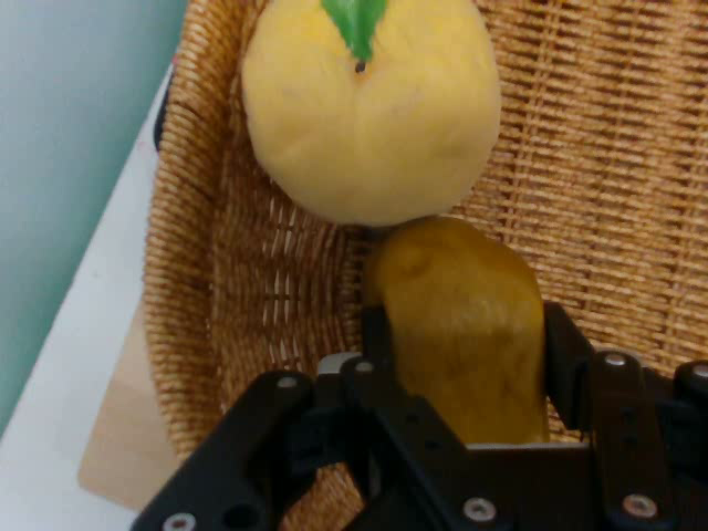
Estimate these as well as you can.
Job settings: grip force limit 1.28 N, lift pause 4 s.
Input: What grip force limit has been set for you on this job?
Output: 1.28 N
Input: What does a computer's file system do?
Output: It organizes how data is stored, named and retrieved on a storage device.
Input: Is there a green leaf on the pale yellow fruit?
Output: Yes, there is a green leaf at its top.
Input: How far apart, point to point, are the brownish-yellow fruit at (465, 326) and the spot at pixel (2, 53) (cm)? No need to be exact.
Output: 27
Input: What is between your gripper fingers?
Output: A brownish-yellow, fruit-like object
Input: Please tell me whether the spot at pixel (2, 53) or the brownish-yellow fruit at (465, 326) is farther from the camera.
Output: spot at pixel (2, 53)
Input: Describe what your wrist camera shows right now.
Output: A woven wicker basket fills most of the view, with a pale yellow fruit with a green leaf and a brownish-yellow, fruit-like object inside it. Black gripper fingers reach in from the bottom, on either side of the brownish-yellow object. A white surface and a pale green area are visible to the left of the basket.
